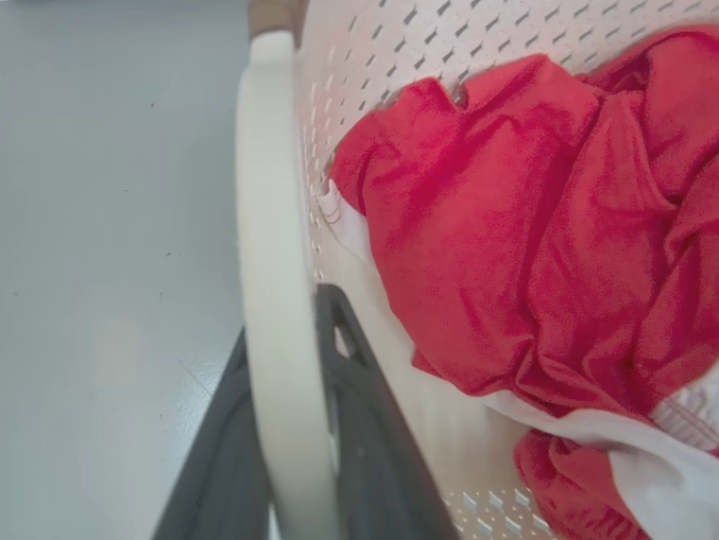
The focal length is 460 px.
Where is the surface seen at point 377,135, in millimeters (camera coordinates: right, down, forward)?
(8, -61, 209)

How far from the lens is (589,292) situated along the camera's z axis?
21.2 centimetres

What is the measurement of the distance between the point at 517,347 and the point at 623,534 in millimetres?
77

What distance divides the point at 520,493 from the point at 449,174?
142 mm

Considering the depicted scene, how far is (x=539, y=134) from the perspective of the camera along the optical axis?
0.22 metres

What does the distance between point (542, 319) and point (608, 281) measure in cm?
3.3

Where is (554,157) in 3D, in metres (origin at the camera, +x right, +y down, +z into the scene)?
(0.089, -0.052, 0.220)

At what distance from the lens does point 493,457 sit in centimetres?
21.5

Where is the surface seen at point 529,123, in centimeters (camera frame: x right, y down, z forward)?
(7.7, -6.7, 21.8)

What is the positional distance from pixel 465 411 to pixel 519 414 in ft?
0.08

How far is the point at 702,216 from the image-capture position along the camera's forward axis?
0.20 m

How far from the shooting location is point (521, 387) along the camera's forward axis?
8.17 inches

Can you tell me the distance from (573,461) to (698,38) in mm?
192

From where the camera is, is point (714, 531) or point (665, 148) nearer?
point (714, 531)

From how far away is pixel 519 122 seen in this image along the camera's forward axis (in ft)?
0.71

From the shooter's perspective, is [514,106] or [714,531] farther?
[514,106]

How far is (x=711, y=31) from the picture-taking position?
8.28 inches

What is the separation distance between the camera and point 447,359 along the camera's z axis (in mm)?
213

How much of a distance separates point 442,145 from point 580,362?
0.11m

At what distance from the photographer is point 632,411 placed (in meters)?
0.20
